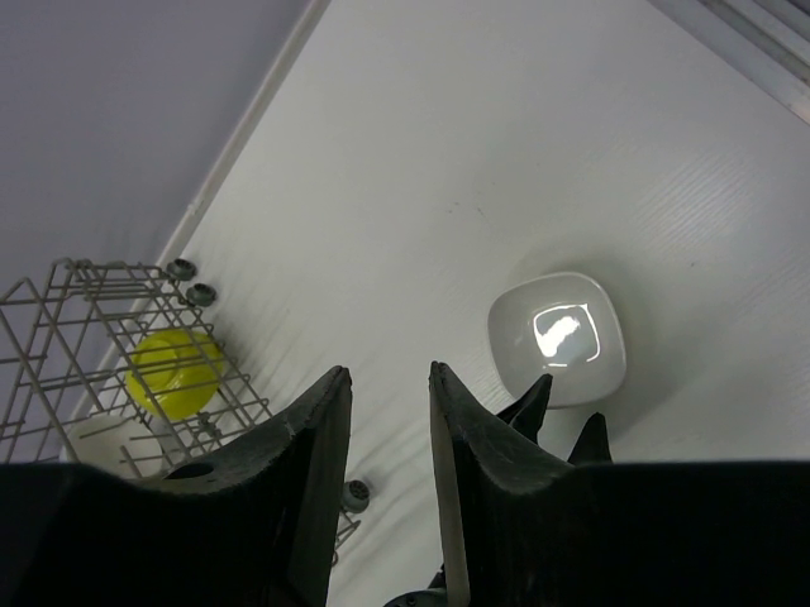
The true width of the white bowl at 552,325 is 11.0 cm.
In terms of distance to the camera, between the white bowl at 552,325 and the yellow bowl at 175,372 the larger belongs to the yellow bowl.
